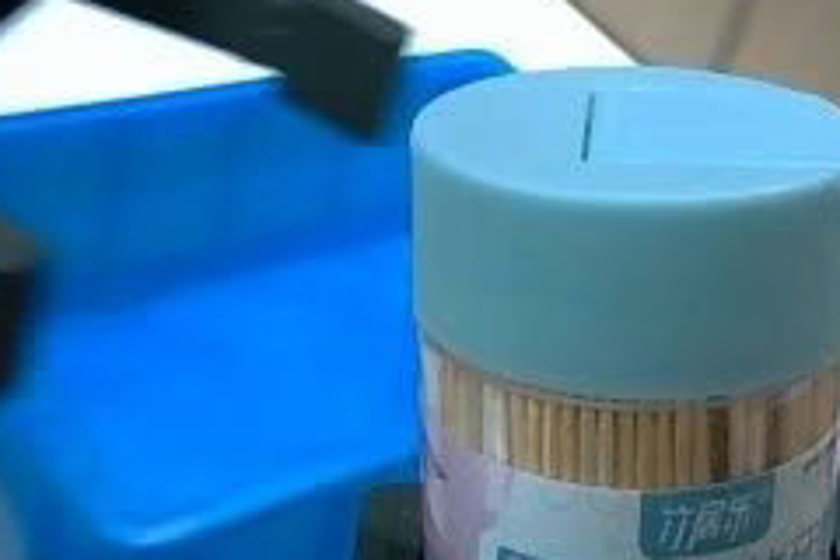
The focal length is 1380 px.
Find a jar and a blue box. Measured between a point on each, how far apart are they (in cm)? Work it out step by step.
Jar: at (638, 264), depth ≈ 11.9 cm
Blue box: at (194, 432), depth ≈ 45.4 cm
Offset across the image ≈ 16.6 cm
Depth offset = 45.4 − 11.9 = 33.5 cm
Straight-line distance = √(offset across the image² + depth offset²) = √(16.6² + 33.5²) = 37.4 cm
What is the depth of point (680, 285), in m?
0.120
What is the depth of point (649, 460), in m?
0.123
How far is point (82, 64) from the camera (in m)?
0.602
